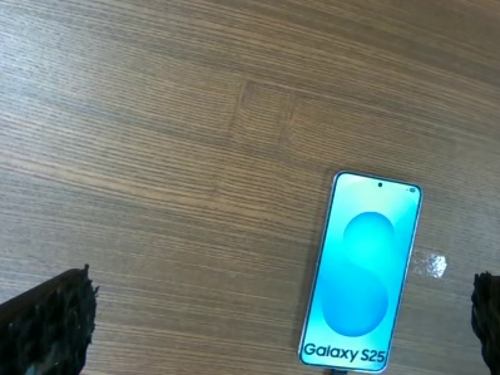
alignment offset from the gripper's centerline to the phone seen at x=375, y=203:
6 cm to the right and 10 cm down
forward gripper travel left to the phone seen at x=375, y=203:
18 cm
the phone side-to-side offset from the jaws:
6 cm to the right
